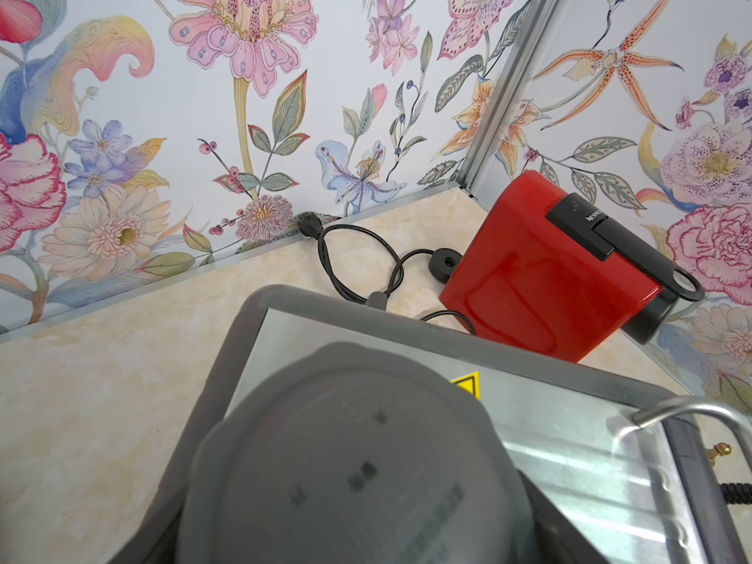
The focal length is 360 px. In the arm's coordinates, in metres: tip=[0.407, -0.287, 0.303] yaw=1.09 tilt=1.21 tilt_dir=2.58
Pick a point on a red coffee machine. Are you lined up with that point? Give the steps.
Red coffee machine: pixel (545, 287)
Where the gripper would land, going straight down: (360, 492)
Offset right in the image ≈ 0.247 m
Offset up in the image ≈ 0.246 m
Image right, in the arm's axes = (cos(yaw), sin(yaw)) = (cos(1.09), sin(1.09)) = (0.462, 0.887)
Image up, in the arm's axes = (-sin(yaw), cos(yaw)) = (-0.887, 0.462)
Move = offset right × image right + offset up × image up = 0.247 × (0.462, 0.887) + 0.246 × (-0.887, 0.462) = (-0.104, 0.333) m
New position = tip + move = (0.407, -0.287) + (-0.104, 0.333) = (0.303, 0.046) m
Distance to move = √((-0.104)² + 0.333²) = 0.349 m
Lined up (within 0.02 m)? 0.349 ≥ 0.02, so no
